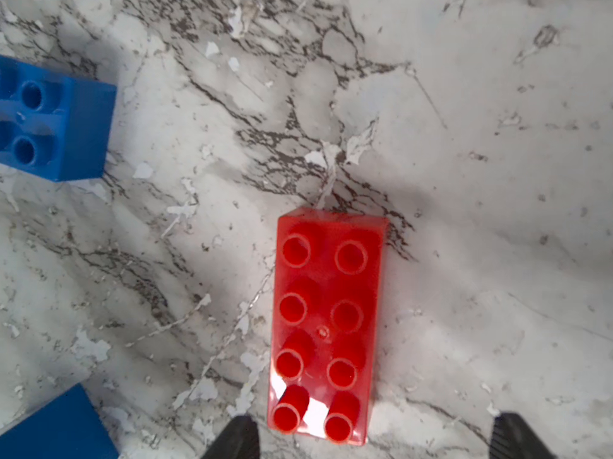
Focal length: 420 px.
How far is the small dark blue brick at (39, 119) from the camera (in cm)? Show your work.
True size ≈ 3.0 cm
Endpoints: (26, 172), (52, 72)
Apparent size = √((52 − 26)² + (172 − 72)²) = 103 px
Distance from the camera = focal length × true size ÷ apparent size = 420 × 3.0 ÷ 103 = 12.2 cm
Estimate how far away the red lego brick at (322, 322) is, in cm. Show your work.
True size ≈ 6.4 cm
Endpoints: (312, 435), (333, 213)
Apparent size = √((333 − 312)² + (435 − 213)²) = 223 px
Distance from the camera = focal length × true size ÷ apparent size = 420 × 6.4 ÷ 223 = 12.1 cm
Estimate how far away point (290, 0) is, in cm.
13.6
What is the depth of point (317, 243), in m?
0.122
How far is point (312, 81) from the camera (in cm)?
13.8
